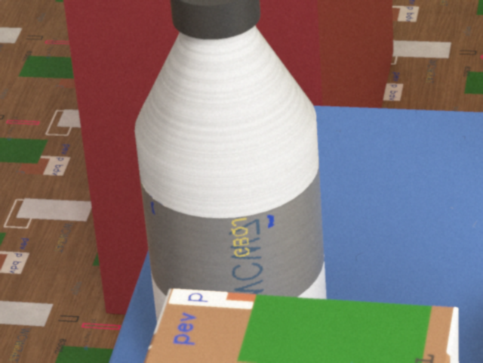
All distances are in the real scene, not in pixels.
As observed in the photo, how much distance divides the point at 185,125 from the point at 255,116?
2.4 cm

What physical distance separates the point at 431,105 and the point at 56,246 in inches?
19.47

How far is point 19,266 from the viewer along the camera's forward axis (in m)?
2.18

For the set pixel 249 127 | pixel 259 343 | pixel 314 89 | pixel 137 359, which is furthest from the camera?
pixel 314 89

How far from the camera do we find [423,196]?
87.1cm

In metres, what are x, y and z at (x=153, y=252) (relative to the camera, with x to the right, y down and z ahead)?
(-0.031, 0.026, 0.714)

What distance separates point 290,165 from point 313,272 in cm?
5.3

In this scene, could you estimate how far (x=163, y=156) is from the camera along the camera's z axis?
679mm

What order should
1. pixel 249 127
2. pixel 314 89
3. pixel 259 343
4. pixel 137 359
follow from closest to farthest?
pixel 259 343 < pixel 249 127 < pixel 137 359 < pixel 314 89

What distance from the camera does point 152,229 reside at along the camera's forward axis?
70.6 centimetres

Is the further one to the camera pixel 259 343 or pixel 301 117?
pixel 301 117

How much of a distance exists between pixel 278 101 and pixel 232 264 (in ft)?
0.20

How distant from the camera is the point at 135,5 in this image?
186.6cm

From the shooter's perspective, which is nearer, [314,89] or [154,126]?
[154,126]

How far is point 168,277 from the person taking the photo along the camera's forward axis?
2.331 feet

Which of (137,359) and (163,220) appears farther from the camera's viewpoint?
(137,359)

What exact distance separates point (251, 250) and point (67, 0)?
3.978 ft

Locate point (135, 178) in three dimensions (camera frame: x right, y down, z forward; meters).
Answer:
(-0.106, -0.003, 1.983)

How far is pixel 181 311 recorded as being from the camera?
488 mm

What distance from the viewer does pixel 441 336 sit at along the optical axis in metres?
0.47

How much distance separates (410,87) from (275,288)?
5.683 feet

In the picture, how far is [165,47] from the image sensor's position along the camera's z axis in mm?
1887

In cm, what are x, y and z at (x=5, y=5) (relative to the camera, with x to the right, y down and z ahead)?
(-31.4, -23.3, 265.0)
